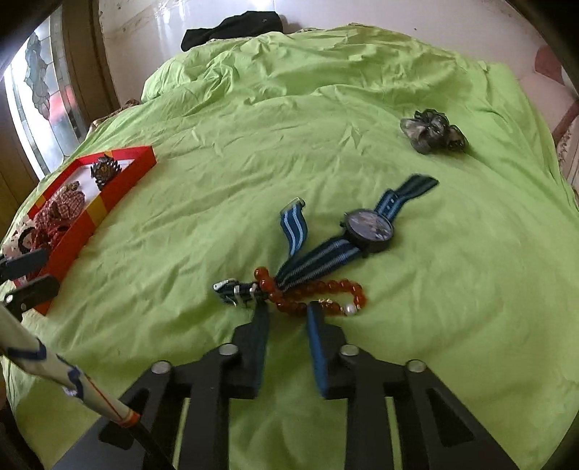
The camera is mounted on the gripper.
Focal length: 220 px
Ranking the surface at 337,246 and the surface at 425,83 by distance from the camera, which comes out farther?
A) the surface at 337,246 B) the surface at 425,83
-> B
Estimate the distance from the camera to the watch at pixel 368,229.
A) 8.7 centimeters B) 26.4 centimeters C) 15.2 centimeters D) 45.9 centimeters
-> C
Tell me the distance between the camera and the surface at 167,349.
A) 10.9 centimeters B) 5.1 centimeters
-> A
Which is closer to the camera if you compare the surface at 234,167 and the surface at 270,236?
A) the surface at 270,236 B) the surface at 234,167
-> A
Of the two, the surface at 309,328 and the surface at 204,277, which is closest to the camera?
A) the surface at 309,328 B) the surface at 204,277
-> A
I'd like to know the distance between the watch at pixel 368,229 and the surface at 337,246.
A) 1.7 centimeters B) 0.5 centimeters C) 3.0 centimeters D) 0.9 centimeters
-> C
